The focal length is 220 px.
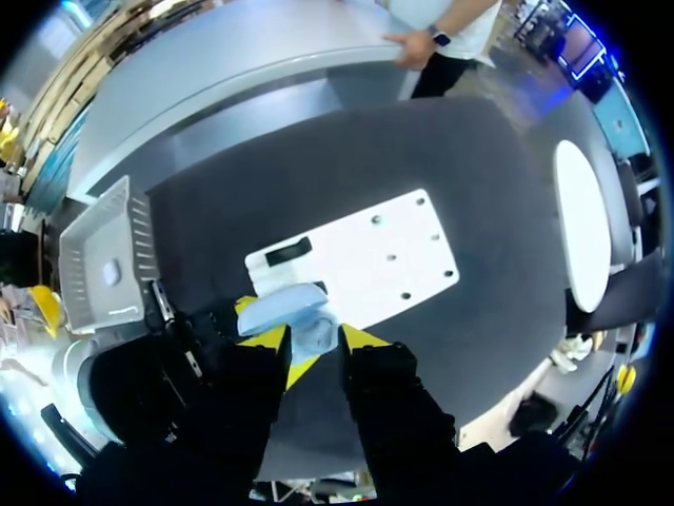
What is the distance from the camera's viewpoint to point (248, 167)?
0.331m

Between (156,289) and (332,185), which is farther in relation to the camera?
(332,185)

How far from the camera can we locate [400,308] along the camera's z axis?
0.991 ft

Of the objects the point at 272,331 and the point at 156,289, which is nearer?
the point at 272,331

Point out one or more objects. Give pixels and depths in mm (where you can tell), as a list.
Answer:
- case (308, 330)
- grey box (135, 248): 255 mm

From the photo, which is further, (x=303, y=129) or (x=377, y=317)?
(x=303, y=129)

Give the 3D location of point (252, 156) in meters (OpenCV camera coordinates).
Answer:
(-0.119, -0.148, 0.334)

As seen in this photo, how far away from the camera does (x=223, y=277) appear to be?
0.311 m

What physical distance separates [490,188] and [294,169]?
359 millimetres

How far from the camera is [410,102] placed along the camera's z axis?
34.7cm

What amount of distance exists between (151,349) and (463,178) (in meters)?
0.470

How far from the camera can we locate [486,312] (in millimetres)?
300

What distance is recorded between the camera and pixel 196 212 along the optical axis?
0.323 metres

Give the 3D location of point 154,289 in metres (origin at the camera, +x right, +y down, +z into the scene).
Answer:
(-0.120, 0.030, 0.122)

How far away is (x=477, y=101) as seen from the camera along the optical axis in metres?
0.349

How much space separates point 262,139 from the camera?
0.338 meters

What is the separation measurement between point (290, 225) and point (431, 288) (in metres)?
0.230

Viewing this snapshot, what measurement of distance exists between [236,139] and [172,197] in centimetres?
92.3
